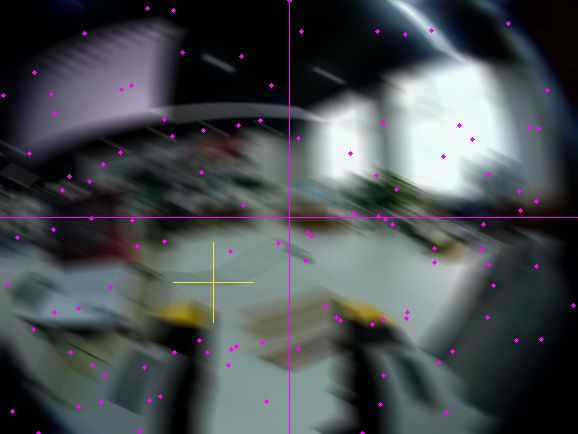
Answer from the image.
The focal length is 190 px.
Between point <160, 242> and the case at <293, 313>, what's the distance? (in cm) 436
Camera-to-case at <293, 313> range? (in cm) 40
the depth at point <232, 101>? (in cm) 374
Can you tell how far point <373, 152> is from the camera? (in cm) 280
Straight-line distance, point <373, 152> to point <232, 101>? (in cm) 329
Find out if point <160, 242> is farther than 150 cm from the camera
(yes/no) yes
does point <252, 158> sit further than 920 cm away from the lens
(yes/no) no
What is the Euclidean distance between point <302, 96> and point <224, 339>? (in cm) 452
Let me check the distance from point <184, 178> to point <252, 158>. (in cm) 217
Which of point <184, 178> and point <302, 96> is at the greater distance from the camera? point <184, 178>
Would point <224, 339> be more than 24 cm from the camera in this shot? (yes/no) yes
